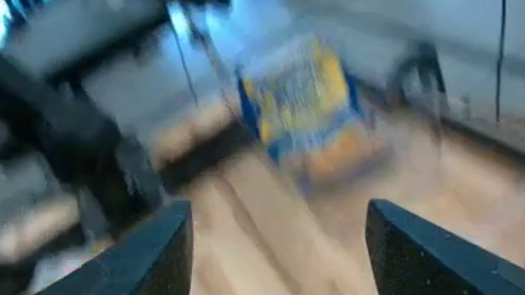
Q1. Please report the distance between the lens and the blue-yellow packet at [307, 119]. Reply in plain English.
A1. From the lens, the blue-yellow packet at [307, 119] is about 56.9 cm away.

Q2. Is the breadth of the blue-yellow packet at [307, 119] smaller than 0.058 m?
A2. No

